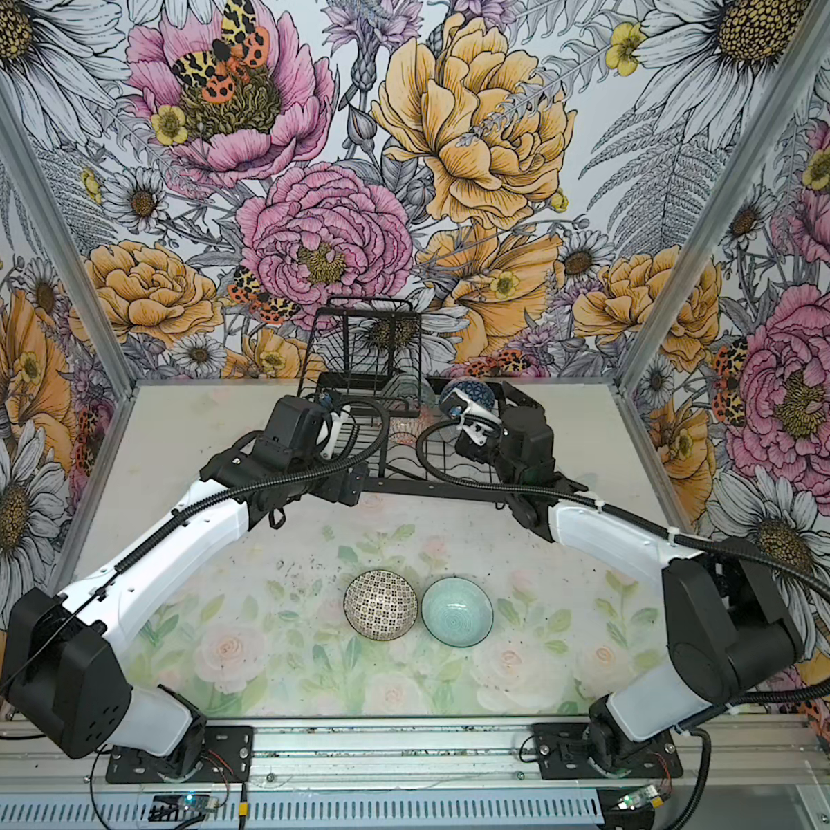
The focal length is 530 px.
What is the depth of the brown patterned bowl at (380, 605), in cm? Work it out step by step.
Edge pixels: (353, 579), (406, 631)
True size ≈ 11.8 cm
Apparent size = √((406 - 353)² + (631 - 579)²) = 74 px
Distance = focal length × true size / apparent size = 530 × 11.8 / 74 = 84.5 cm
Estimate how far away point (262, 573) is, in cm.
93.6
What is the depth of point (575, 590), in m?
0.936
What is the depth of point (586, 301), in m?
1.113
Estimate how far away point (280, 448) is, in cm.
61.2
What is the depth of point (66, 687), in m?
0.416
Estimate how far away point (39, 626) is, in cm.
41.9
